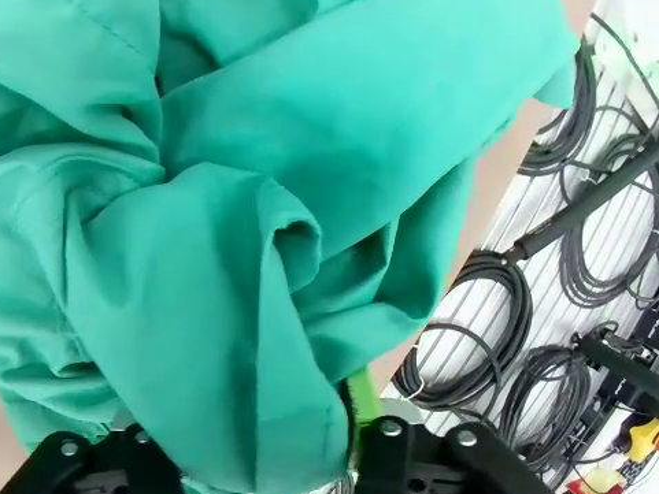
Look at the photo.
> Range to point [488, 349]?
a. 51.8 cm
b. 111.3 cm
a.
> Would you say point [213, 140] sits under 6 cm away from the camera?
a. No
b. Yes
a.
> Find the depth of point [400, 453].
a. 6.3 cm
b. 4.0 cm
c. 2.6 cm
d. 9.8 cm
d.
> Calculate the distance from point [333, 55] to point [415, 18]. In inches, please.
0.8 in
